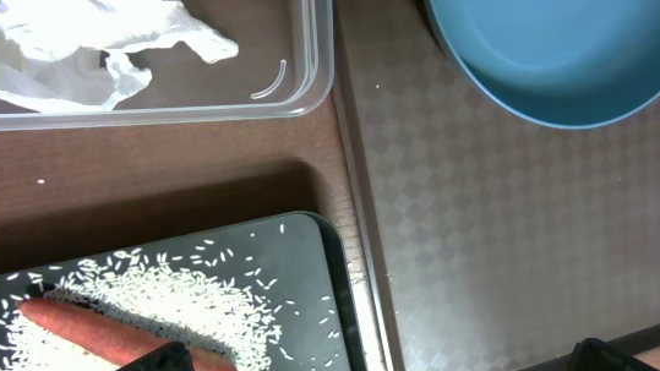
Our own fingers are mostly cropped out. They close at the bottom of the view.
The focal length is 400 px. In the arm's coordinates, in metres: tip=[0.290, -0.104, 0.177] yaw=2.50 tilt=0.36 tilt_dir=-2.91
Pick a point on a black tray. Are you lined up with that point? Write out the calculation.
Black tray: pixel (300, 243)
Spot straight below the gripper: (314, 222)
Error right in the picture ≈ -0.009 m
Error up in the picture ≈ -0.014 m
Picture right, in the arm's axes = (cos(yaw), sin(yaw)) = (cos(2.50), sin(2.50)) = (-0.801, 0.598)
Picture up, in the arm's axes = (-sin(yaw), cos(yaw)) = (-0.598, -0.801)
Move = error right × picture right + error up × picture up = -0.009 × (-0.801, 0.598) + (-0.014) × (-0.598, -0.801) = (0.016, 0.006) m
New position = tip + move = (0.290, -0.104) + (0.016, 0.006) = (0.306, -0.098) m
Distance to move = √(0.016² + 0.006²) = 0.017 m
Lined up (within 0.02 m)? 0.017 < 0.02, so yes
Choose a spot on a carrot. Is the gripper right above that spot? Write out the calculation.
Carrot: pixel (119, 343)
Spot straight below the gripper: (314, 222)
Error right in the picture ≈ -0.122 m
Error up in the picture ≈ -0.070 m
Picture right, in the arm's axes = (cos(yaw), sin(yaw)) = (cos(2.50), sin(2.50)) = (-0.801, 0.598)
Picture up, in the arm's axes = (-sin(yaw), cos(yaw)) = (-0.598, -0.801)
Move = error right × picture right + error up × picture up = -0.122 × (-0.801, 0.598) + (-0.070) × (-0.598, -0.801) = (0.140, -0.017) m
New position = tip + move = (0.290, -0.104) + (0.140, -0.017) = (0.430, -0.121) m
Distance to move = √(0.140² + (-0.017)²) = 0.141 m
Lined up (within 0.02 m)? 0.141 ≥ 0.02, so no
